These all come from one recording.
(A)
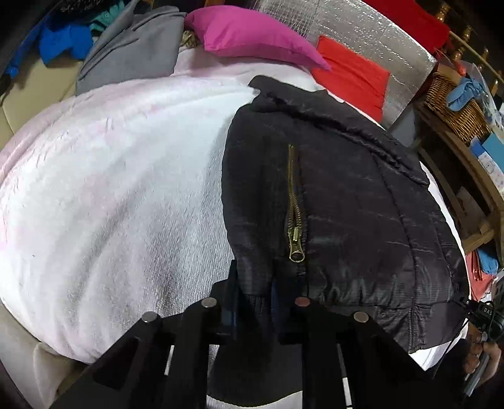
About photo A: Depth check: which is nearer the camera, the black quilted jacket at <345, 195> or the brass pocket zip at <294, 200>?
the brass pocket zip
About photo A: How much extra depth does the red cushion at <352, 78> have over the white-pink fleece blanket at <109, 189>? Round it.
approximately 46 cm
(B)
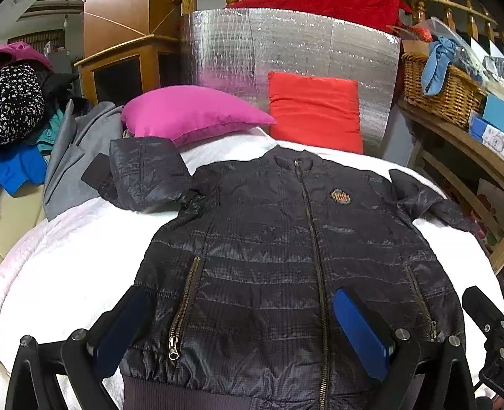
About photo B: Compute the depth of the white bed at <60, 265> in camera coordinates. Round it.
approximately 28 cm
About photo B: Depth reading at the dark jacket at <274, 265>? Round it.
approximately 29 cm
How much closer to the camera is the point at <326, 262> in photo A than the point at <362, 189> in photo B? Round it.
33 cm
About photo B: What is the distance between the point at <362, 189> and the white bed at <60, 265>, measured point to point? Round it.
approximately 67 cm
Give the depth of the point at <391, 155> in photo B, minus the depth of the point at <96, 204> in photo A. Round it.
87 cm
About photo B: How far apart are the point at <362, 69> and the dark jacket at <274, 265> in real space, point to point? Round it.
approximately 97 cm
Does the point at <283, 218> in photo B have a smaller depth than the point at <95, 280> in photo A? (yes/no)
no
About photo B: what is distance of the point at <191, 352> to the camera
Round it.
approximately 18 cm
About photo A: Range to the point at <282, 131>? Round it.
approximately 23 cm
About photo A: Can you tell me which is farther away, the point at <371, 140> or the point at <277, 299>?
the point at <371, 140>
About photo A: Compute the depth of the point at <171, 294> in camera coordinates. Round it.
approximately 12 cm
